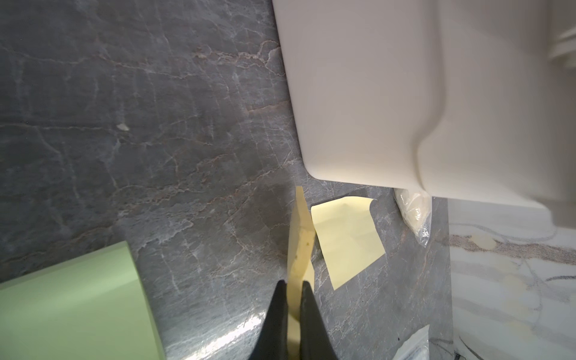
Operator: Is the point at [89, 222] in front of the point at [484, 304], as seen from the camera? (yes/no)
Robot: Yes.
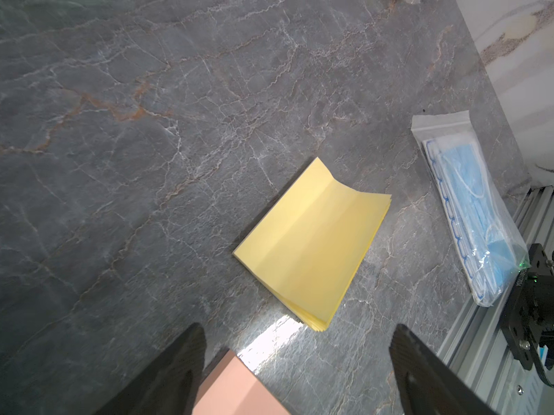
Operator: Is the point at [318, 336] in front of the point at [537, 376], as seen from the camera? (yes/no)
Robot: Yes.
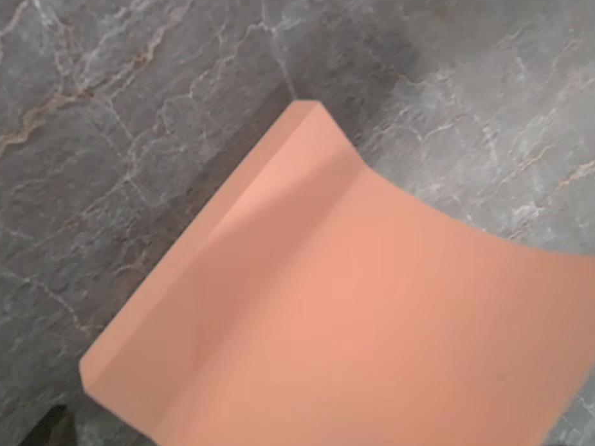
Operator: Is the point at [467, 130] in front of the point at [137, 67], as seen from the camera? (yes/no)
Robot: No.
